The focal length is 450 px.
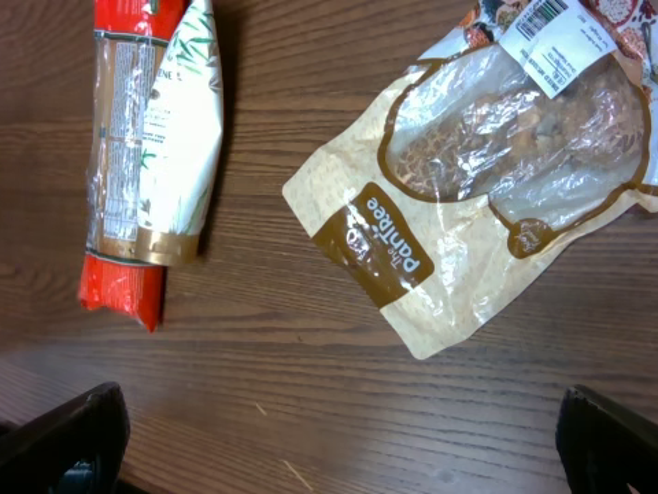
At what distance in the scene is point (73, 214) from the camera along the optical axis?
1.515 feet

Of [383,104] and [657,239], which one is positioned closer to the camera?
[657,239]

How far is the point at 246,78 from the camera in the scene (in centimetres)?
34.8

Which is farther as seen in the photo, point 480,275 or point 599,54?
point 480,275

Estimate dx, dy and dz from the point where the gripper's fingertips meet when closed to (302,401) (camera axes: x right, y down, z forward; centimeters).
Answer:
(-2.3, 8.6, 25.2)

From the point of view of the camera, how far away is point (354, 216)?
0.950ft

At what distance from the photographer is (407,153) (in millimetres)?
267

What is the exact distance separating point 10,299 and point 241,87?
1.323ft

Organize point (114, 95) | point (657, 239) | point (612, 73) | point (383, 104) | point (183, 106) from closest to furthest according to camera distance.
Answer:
1. point (612, 73)
2. point (657, 239)
3. point (383, 104)
4. point (183, 106)
5. point (114, 95)

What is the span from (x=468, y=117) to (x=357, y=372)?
19.0cm

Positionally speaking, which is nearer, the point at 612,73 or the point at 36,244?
the point at 612,73

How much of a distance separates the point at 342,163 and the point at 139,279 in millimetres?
211

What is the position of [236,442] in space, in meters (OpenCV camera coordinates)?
(-0.079, 0.168, 0.383)

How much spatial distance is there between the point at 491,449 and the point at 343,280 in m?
0.15

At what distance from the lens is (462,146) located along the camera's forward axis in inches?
9.85

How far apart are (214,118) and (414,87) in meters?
0.15

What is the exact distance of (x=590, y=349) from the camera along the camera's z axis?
25.1 cm

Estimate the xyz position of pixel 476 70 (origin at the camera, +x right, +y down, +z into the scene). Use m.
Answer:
(0.084, -0.100, 0.250)

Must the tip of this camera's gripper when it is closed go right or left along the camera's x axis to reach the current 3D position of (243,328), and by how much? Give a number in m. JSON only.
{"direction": "left", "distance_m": 0.073}

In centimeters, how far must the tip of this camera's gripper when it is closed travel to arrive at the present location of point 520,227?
18.3

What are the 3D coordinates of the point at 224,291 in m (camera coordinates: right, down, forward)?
(-0.088, 0.037, 0.375)

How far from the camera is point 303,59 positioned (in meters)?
0.32

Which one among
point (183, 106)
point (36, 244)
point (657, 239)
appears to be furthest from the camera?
point (36, 244)

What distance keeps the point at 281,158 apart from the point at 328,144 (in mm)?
50

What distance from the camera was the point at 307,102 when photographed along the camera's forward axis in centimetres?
32.4

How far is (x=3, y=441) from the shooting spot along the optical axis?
0.07 m

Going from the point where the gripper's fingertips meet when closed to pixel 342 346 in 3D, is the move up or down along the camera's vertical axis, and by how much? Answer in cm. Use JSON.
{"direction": "down", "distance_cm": 3.9}
